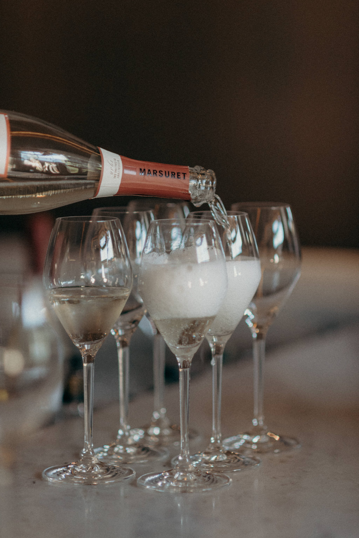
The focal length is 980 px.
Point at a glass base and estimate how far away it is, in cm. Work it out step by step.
Location: (184, 481)
Endpoints: (137, 481), (230, 481)
Apparent size = 230 - 137 = 93 px
Physical size ≈ 7.5 cm
Depth = focal length × physical size / apparent size = 980 × 7.5 / 93 = 79.0 cm
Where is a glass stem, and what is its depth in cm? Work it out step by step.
Location: (88, 409)
Endpoints: (87, 352), (88, 461)
Apparent size = √((88 - 87)² + (461 - 352)²) = 109 px
Physical size ≈ 9.1 cm
Depth = focal length × physical size / apparent size = 980 × 9.1 / 109 = 81.8 cm
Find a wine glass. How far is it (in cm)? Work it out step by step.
Location: (182, 320)
Endpoints: (182, 221), (185, 490)
Apparent size = √((185 - 182)² + (490 - 221)²) = 269 px
Physical size ≈ 21.3 cm
Depth = focal length × physical size / apparent size = 980 × 21.3 / 269 = 77.6 cm
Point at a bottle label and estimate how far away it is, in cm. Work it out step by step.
Location: (141, 177)
Endpoints: (101, 173), (188, 184)
Apparent size = √((188 - 101)² + (184 - 173)²) = 88 px
Physical size ≈ 7.5 cm
Depth = focal length × physical size / apparent size = 980 × 7.5 / 88 = 83.5 cm
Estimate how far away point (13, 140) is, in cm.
83.8
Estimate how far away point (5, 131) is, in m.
0.819
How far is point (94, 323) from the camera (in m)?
0.801
